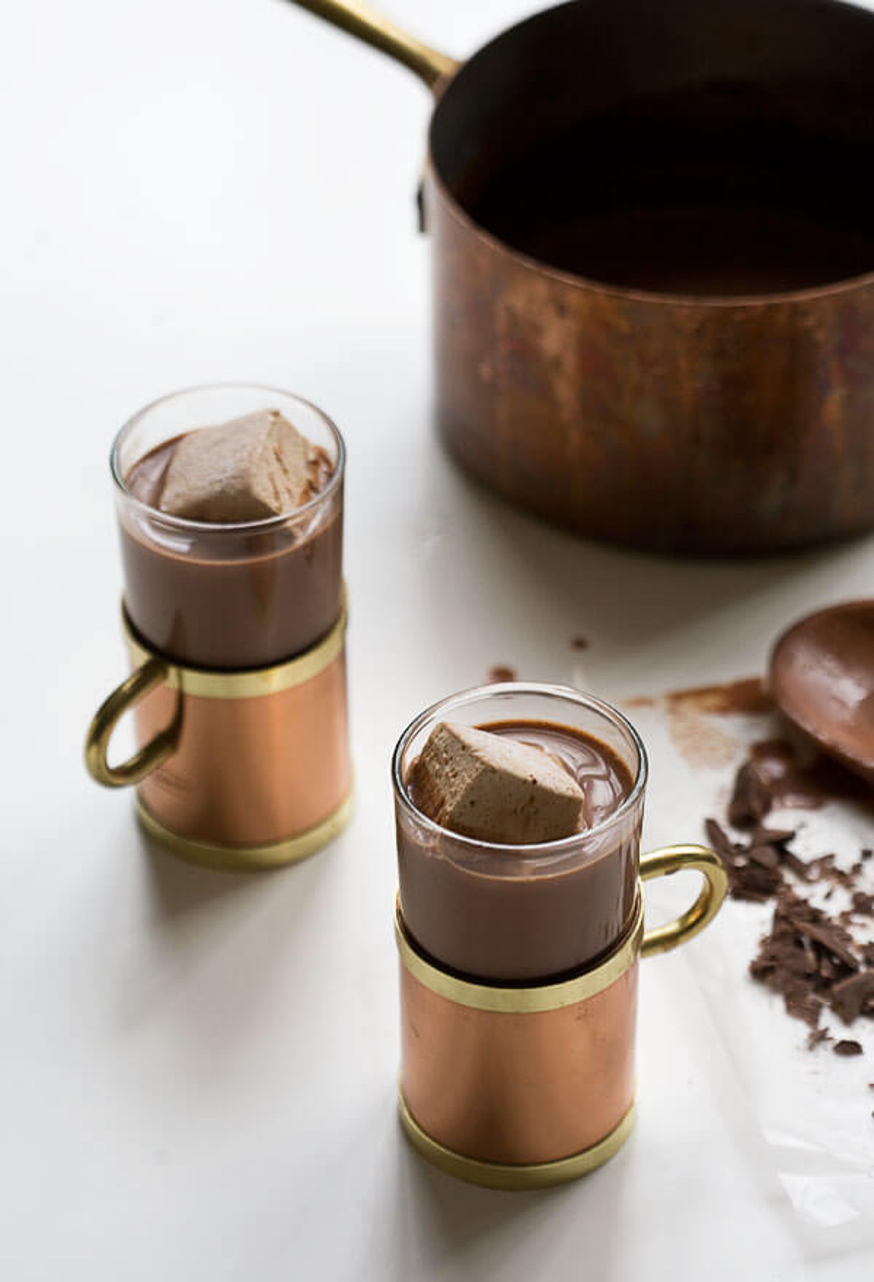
Question: How far are the brass mug handle at (111, 720) and the glass rim of mug at (520, 691) from each other?
Answer: 124 millimetres

Question: i wonder if the brass mug handle at (111, 720) is wider than 50 millimetres
Answer: no

Question: Which measures more along its longest side: the hot chocolate in glass mug at (523, 933) or the brass mug handle at (111, 720)?
Answer: the hot chocolate in glass mug

Question: Work out how far the copper mug sleeve at (533, 1052) is from the hot chocolate in glass mug at (523, 933).
Answer: 39 millimetres

